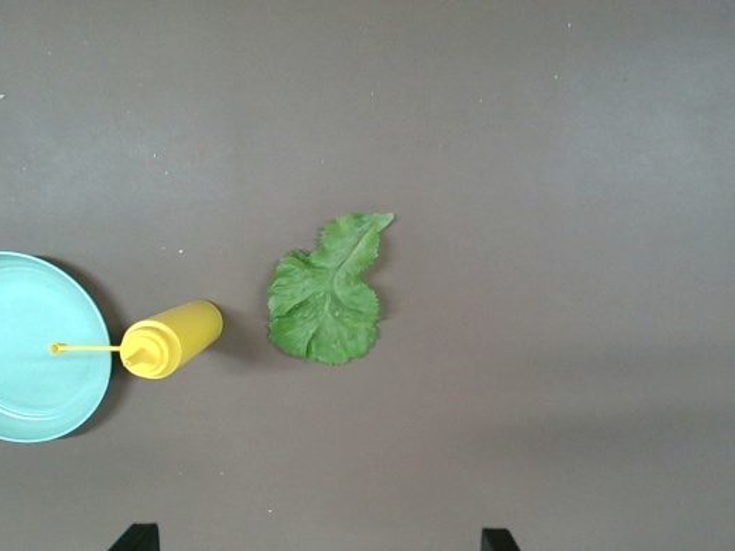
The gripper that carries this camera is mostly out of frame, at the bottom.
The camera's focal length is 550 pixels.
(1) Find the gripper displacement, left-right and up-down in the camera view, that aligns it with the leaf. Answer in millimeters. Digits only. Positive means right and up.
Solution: -22, 46
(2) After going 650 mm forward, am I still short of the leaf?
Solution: no
